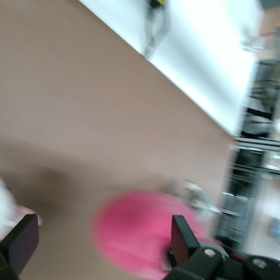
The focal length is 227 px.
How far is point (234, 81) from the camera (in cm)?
105.8
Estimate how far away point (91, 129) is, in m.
0.563
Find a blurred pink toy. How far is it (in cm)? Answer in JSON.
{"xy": [140, 233], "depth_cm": 25.2}
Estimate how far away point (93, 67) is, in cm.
54.5
